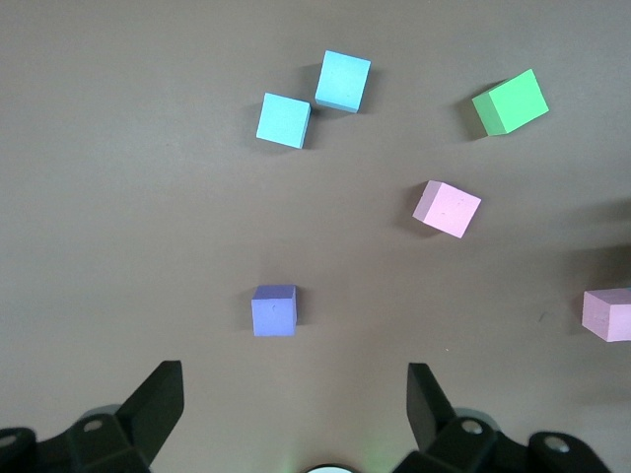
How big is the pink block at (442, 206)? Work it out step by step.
Actual size ≈ 7.6 cm
Edges: (421, 197), (471, 219)
Size in pixels = sqrt((471 - 421)^2 + (219 - 197)^2) = 55 px
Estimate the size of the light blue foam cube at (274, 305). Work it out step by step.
Actual size ≈ 7.5 cm
Edges: (274, 286), (274, 335)
Size in pixels = 335 - 286 = 49 px
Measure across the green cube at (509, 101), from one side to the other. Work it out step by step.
Actual size ≈ 6.0 cm
Edges: (501, 84), (521, 125)
Size in pixels = sqrt((521 - 501)^2 + (125 - 84)^2) = 46 px
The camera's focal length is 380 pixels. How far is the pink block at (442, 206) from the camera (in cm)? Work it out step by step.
Depth = focal length * actual size / size in pixels = 380 * 7.6 / 55 = 52.5 cm
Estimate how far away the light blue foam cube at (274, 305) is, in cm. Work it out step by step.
Depth = focal length * actual size / size in pixels = 380 * 7.5 / 49 = 58.2 cm
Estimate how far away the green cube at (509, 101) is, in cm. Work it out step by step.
Depth = focal length * actual size / size in pixels = 380 * 6.0 / 46 = 49.6 cm
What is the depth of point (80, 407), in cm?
67.1
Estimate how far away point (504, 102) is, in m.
0.492
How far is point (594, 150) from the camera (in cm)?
56.3
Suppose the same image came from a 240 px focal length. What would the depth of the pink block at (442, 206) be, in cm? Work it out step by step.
Depth = focal length * actual size / size in pixels = 240 * 7.6 / 55 = 33.2 cm
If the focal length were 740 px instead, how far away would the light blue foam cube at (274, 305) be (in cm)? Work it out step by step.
Depth = focal length * actual size / size in pixels = 740 * 7.5 / 49 = 113.3 cm
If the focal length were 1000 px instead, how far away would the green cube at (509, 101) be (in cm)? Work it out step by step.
Depth = focal length * actual size / size in pixels = 1000 * 6.0 / 46 = 130.4 cm
